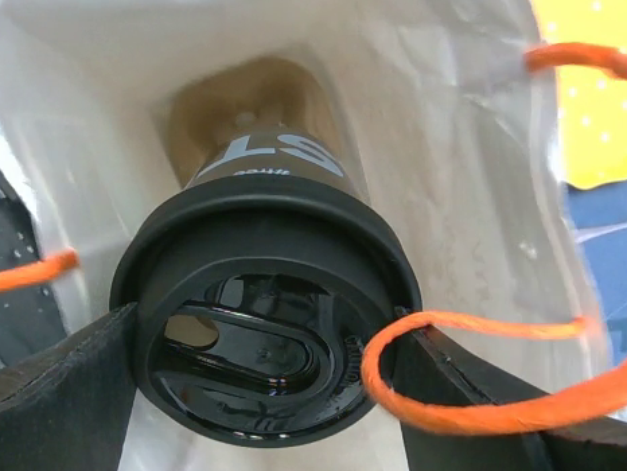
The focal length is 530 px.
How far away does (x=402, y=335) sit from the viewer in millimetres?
132

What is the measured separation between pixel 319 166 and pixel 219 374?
68 mm

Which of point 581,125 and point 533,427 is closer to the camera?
point 533,427

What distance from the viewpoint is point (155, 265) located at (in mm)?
134

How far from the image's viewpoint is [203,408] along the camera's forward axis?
148 millimetres

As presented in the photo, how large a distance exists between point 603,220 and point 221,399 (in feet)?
1.516

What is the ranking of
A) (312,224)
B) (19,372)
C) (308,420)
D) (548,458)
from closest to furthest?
(548,458)
(19,372)
(312,224)
(308,420)

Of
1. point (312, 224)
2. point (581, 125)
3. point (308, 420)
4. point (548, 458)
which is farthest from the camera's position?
point (581, 125)

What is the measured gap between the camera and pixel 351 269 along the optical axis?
0.127 meters

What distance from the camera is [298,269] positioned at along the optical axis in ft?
0.395

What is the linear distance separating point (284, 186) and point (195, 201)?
0.072 ft

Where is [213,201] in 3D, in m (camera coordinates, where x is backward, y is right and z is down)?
(-0.126, -0.024, -0.008)

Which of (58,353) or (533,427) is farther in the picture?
(58,353)

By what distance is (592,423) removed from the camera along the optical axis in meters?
0.072

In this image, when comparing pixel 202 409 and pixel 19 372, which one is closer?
pixel 19 372

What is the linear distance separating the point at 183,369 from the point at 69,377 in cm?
4.5

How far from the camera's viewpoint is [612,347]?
0.506m

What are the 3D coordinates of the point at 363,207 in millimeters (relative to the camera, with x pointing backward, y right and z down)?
(-135, 13, -7)

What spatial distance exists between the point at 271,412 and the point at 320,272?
0.169ft

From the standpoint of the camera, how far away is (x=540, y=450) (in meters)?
0.064

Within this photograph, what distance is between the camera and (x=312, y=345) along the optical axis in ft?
0.443

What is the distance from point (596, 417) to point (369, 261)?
68mm

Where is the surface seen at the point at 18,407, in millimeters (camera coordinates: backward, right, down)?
(-78, -45, 26)
